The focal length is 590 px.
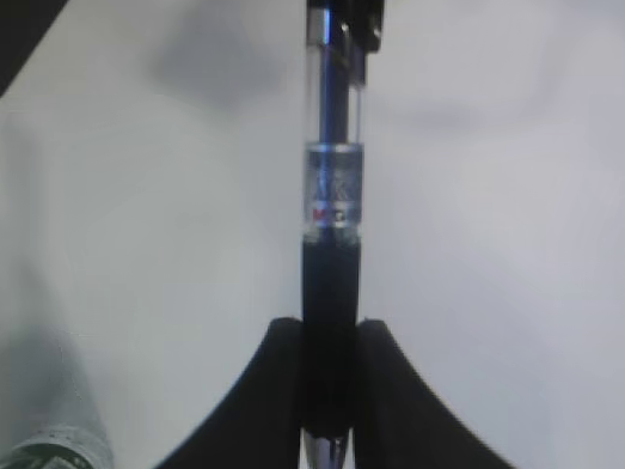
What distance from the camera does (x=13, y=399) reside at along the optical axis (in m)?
0.308

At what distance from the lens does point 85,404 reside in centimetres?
31.1

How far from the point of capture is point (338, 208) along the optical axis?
10.2 cm

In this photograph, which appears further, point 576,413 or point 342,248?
point 576,413

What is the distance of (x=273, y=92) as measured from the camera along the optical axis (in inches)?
13.01

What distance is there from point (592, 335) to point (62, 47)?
13.37 inches

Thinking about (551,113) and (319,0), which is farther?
(551,113)

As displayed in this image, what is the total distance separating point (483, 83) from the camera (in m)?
0.346

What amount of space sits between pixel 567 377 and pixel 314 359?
11.09 inches

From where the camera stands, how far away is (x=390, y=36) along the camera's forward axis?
1.118ft

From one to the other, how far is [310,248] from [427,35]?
27.5 centimetres

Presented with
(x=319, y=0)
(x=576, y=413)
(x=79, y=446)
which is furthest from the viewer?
(x=576, y=413)

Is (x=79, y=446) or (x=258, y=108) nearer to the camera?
(x=79, y=446)

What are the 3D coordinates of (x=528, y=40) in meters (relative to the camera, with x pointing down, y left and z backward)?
(-0.117, -0.130, -0.351)

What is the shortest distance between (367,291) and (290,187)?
0.072 metres

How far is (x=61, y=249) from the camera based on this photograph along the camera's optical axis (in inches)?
12.34

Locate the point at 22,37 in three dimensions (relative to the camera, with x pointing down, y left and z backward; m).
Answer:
(-0.100, 0.148, -0.299)

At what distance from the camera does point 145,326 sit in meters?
0.316

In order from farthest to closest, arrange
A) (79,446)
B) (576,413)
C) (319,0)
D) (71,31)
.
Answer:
(576,413), (71,31), (79,446), (319,0)

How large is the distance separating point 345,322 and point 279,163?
229 millimetres

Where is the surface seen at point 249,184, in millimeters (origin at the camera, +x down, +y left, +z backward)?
(-28, 35, -326)

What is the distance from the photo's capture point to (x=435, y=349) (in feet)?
1.096

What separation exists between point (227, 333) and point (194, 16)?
0.177 meters
